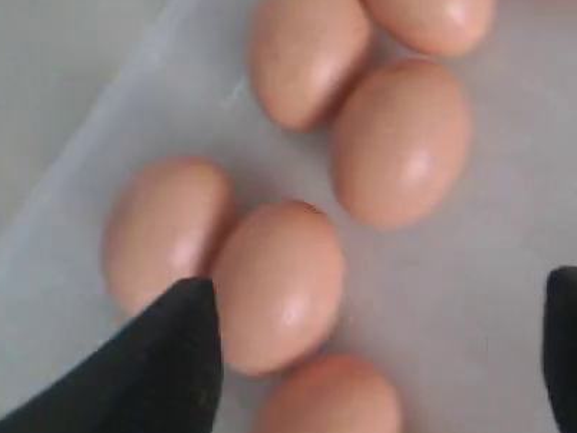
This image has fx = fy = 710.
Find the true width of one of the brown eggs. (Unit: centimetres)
It measures about 4.5 centimeters.
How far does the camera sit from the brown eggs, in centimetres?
21.6 centimeters or so.
